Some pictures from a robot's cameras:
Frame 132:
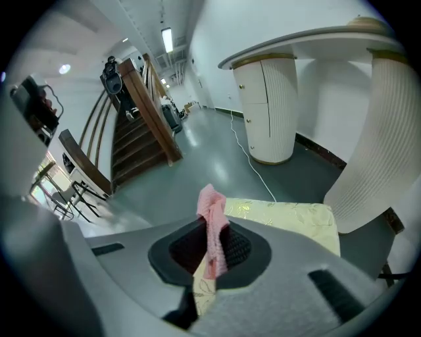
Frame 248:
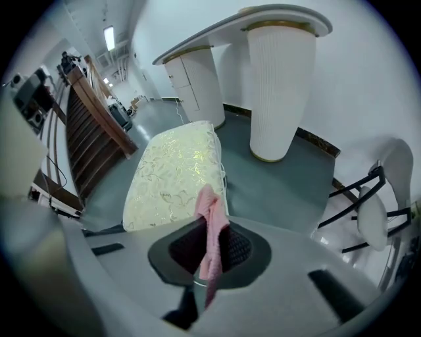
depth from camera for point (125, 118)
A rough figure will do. 184 cm.
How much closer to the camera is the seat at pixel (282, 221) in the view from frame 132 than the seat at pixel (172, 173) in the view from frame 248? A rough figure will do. 9 cm.
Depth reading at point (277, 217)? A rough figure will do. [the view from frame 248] 45 cm.
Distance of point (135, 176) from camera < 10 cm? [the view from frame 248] No.
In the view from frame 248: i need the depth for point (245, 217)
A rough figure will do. 50 cm.
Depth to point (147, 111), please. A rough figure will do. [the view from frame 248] 242 cm.
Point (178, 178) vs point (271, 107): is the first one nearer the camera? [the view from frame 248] Yes.
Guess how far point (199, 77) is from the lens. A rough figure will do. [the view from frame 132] 281 cm.
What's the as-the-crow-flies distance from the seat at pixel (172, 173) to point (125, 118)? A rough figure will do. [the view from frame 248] 281 cm.
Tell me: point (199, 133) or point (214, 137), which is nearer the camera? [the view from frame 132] Point (214, 137).
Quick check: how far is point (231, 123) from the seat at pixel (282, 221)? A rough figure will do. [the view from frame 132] 176 cm.
